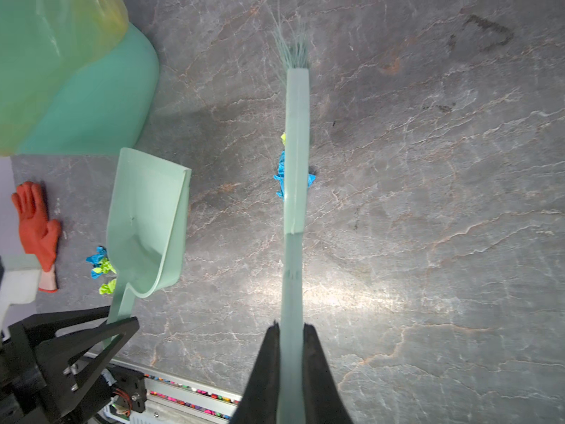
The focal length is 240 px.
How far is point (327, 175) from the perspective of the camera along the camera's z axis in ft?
0.921

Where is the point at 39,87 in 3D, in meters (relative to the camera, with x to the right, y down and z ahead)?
(-0.240, -0.116, 0.239)

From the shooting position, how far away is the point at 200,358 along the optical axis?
40.0cm

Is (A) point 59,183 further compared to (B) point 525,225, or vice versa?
(A) point 59,183

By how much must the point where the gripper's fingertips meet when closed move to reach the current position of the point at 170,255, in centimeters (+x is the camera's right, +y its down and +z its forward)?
(-10.3, -1.1, 12.5)

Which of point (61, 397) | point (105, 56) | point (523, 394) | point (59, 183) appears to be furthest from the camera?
point (59, 183)

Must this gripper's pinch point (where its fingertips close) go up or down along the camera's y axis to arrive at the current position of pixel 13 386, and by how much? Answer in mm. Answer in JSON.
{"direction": "down", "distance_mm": 77}

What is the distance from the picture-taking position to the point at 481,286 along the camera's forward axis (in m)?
0.236

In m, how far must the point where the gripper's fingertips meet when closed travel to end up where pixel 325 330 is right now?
0.238

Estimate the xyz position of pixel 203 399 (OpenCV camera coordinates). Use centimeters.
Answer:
(-13.1, 29.4, 41.3)

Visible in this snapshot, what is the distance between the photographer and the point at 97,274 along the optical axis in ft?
1.531

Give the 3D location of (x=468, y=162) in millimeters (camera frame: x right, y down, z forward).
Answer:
(182, -46, 226)

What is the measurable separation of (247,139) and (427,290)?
0.890ft

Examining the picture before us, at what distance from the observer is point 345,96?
0.856ft

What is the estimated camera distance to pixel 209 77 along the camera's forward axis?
325 mm

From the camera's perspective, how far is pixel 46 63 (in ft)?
0.758

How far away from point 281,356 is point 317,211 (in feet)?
0.725

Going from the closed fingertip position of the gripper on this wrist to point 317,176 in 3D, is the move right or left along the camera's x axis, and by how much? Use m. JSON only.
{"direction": "right", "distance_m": 0.041}

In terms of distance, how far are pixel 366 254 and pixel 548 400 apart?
0.208 metres

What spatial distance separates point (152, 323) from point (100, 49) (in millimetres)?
392

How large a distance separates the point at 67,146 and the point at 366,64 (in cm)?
38.0

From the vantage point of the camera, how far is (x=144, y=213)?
292 mm

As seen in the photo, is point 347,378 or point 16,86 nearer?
point 16,86

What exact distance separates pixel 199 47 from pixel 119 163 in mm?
181

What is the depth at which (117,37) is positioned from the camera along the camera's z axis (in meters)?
0.279

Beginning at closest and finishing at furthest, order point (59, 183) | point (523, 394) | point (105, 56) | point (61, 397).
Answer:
point (61, 397)
point (523, 394)
point (105, 56)
point (59, 183)

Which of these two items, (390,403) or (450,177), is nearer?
(450,177)
